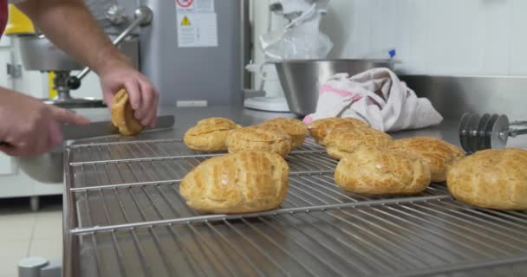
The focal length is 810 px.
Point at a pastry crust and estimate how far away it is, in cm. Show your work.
Pixel: (237, 183)
Edges: (179, 191), (288, 177)
Apparent span = sqrt((288 - 179)^2 + (191 - 177)^2) = 110 px
Actual span: about 9.4 cm
Distance from the camera = focal length * actual span / apparent span = 810 * 9.4 / 110 = 69.2 cm
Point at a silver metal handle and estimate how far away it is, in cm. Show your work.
Pixel: (137, 22)
Edges: (74, 80), (151, 9)
Apparent span = sqrt((151 - 74)^2 + (80 - 9)^2) = 105 px
Actual span: about 18.5 cm
Distance from the camera = focal length * actual span / apparent span = 810 * 18.5 / 105 = 142.7 cm
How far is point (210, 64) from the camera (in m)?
1.506
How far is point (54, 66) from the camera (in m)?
1.407
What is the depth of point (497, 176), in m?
0.714
